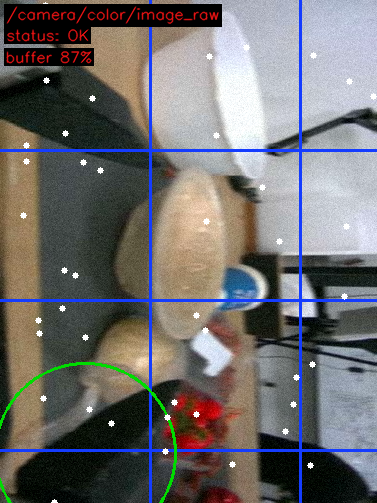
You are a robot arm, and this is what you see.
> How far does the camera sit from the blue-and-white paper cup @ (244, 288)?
approx. 422 mm
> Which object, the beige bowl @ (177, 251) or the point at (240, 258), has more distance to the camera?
the point at (240, 258)
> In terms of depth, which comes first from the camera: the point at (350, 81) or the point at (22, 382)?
the point at (22, 382)
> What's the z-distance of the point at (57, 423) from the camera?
approx. 219 mm
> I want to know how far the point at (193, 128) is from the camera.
approx. 339 mm
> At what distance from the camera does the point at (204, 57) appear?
approx. 301 mm
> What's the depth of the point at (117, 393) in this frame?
approx. 233 mm
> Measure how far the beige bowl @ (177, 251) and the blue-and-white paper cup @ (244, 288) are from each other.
approx. 127 mm
